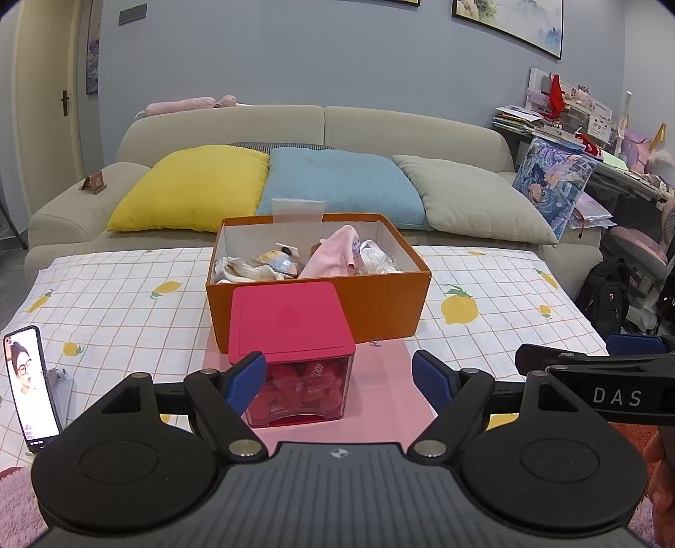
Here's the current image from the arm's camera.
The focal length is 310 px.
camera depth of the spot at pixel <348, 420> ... 33.7 centimeters
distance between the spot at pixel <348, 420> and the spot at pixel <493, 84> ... 173.0 centimeters
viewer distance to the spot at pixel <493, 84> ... 127.8 centimeters
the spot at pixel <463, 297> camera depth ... 54.9 centimeters
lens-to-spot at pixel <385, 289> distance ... 39.4 centimeters
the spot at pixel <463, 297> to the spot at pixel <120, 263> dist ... 69.5 centimeters
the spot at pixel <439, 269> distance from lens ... 62.3 centimeters
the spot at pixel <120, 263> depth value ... 55.2 centimeters
